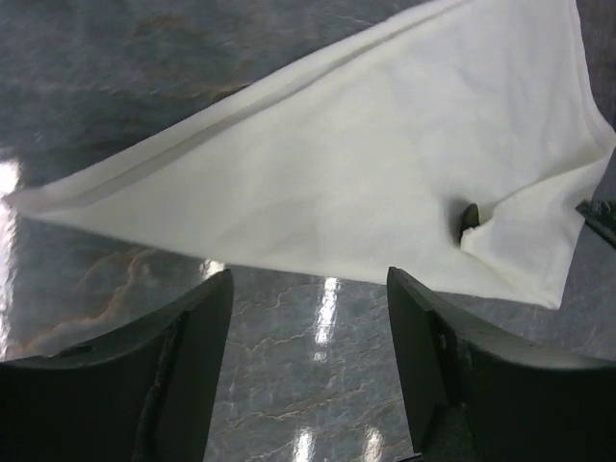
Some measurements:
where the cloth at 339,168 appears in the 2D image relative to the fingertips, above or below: above
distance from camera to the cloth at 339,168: 9.9 inches
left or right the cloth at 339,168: right
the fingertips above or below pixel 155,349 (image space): above
